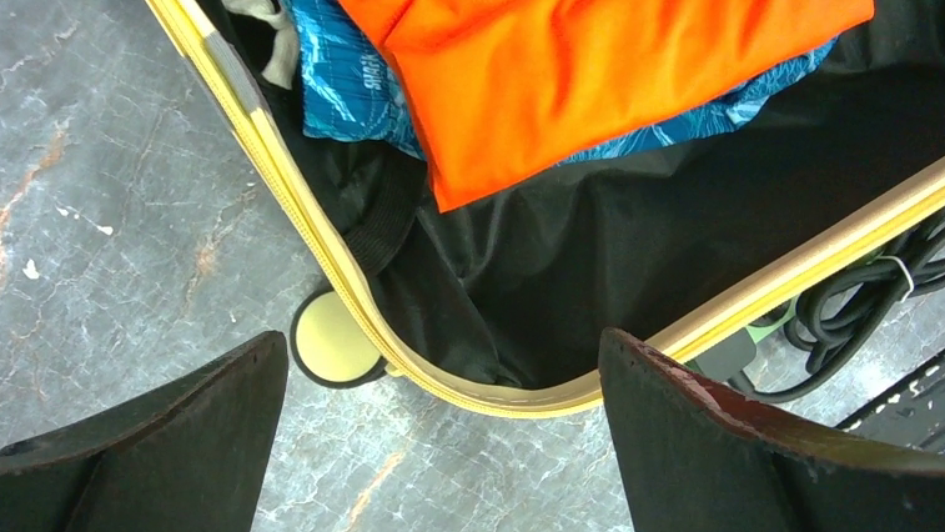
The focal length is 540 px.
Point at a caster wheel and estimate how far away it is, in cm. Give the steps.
Location: (338, 357)
Edges: (301, 308), (358, 385)
Apparent size = √((358 − 301)² + (385 − 308)²) = 96 px
Real size ≈ 4.9 cm
Depth = focal length × real size / apparent size = 540 × 4.9 / 96 = 27.6 cm
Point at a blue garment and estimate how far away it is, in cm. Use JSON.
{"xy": [356, 110], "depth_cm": 25.4}
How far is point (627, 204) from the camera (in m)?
0.307
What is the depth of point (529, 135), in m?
0.247
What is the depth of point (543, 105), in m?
0.244
